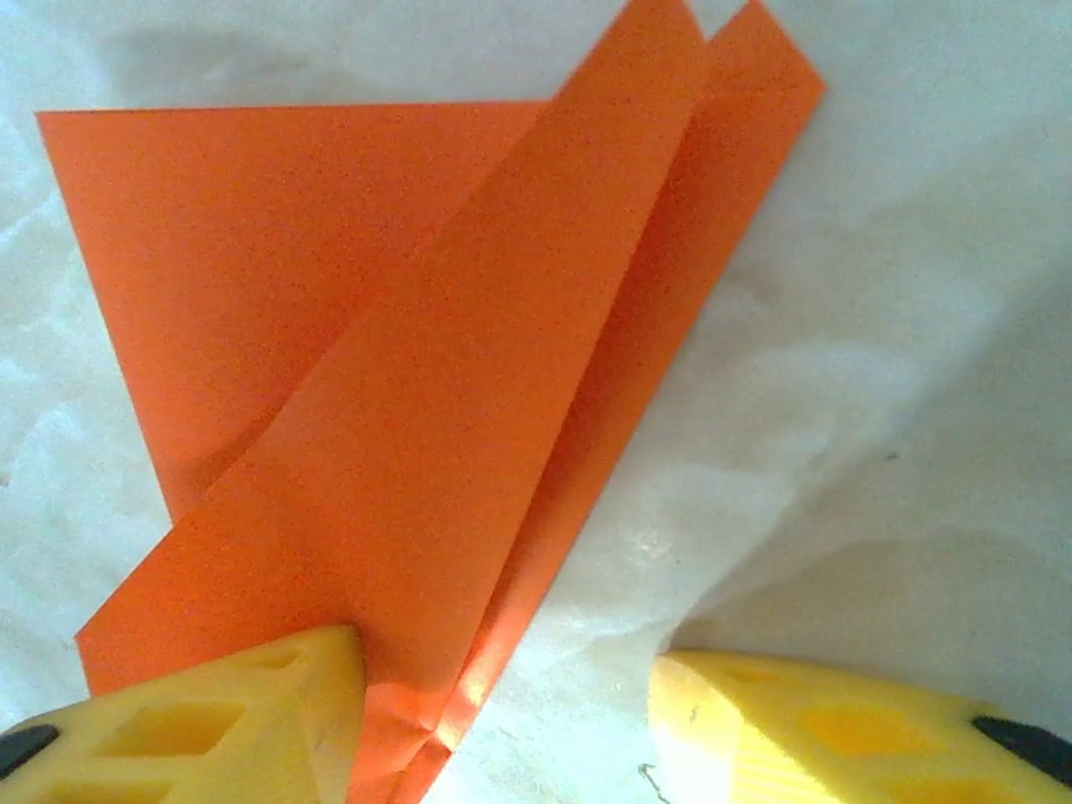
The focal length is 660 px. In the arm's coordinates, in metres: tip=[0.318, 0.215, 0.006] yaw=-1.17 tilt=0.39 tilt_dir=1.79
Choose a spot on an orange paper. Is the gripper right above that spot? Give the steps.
Orange paper: at (399, 322)
Spot straight below the gripper: (542, 655)
Gap right in the image ≈ -0.014 m
Gap up in the image ≈ 0.049 m
Image right, in the arm's axes = (cos(yaw), sin(yaw)) = (cos(-1.17), sin(-1.17)) = (0.390, -0.921)
Image up, in the arm's axes = (-sin(yaw), cos(yaw)) = (0.921, 0.390)
Move = gap right × image right + gap up × image up = -0.014 × (0.390, -0.921) + 0.049 × (0.921, 0.390) = (0.040, 0.032) m
Goal = tip + move = (0.318, 0.215) + (0.040, 0.032) = (0.358, 0.247) m
Distance to move = √(0.040² + 0.032²) = 0.051 m
Lined up (within 0.02 m)? 0.051 ≥ 0.02, so no
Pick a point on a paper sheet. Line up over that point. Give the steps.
Paper sheet: at (883, 319)
Spot straight below the gripper: (542, 655)
Gap right in the image ≈ 0.035 m
Gap up in the image ≈ 0.052 m
Image right, in the arm's axes = (cos(yaw), sin(yaw)) = (cos(-1.17), sin(-1.17)) = (0.390, -0.921)
Image up, in the arm's axes = (-sin(yaw), cos(yaw)) = (0.921, 0.390)
Move = gap right × image right + gap up × image up = 0.035 × (0.390, -0.921) + 0.052 × (0.921, 0.390) = (0.062, -0.012) m
Goal = tip + move = (0.318, 0.215) + (0.062, -0.012) = (0.380, 0.203) m
Distance to move = √(0.062² + (-0.012)²) = 0.063 m
Lined up already (within 0.02 m)? 0.063 ≥ 0.02, so no
